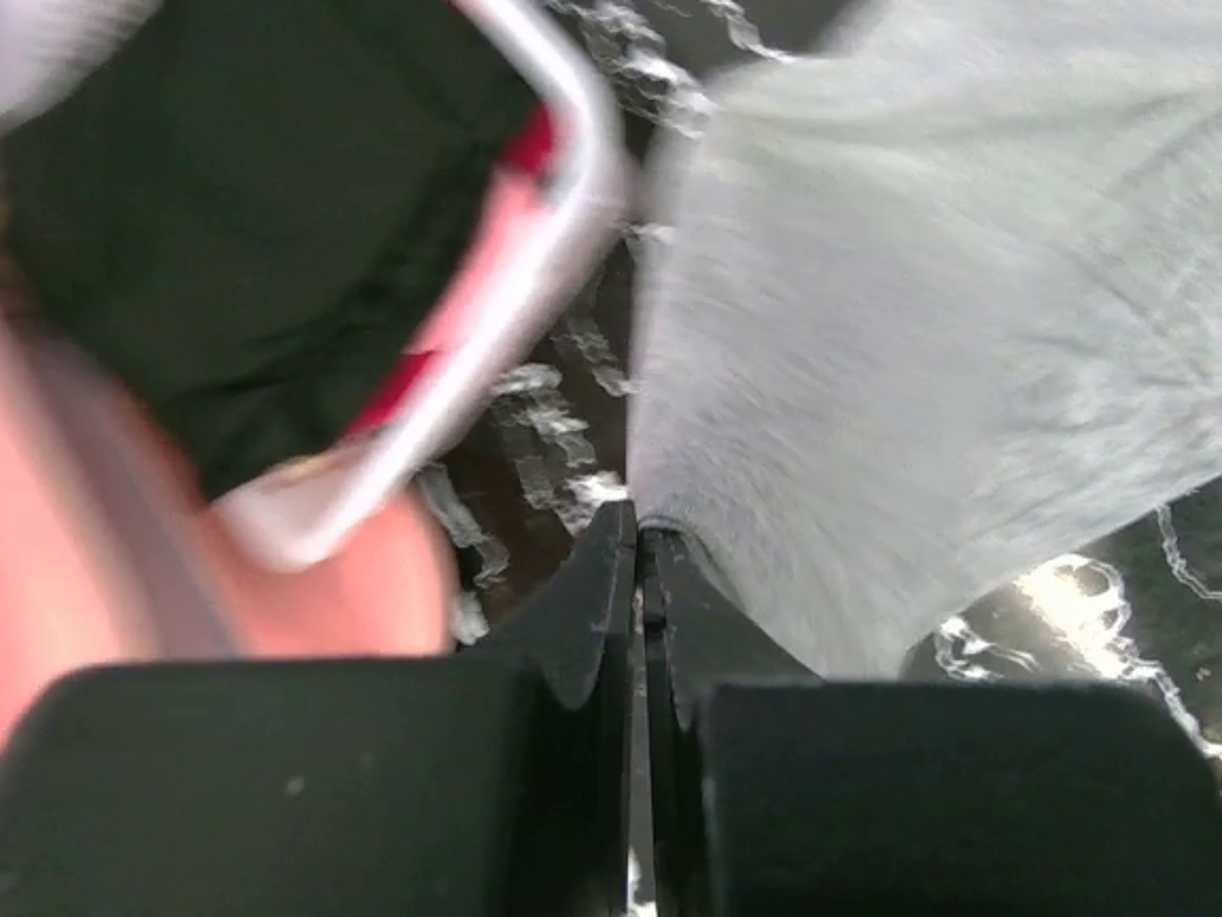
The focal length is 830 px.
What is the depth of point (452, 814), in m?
0.030
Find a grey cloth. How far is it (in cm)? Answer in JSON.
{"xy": [983, 257], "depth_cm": 28.7}
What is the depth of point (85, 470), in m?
0.347
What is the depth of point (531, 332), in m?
0.431
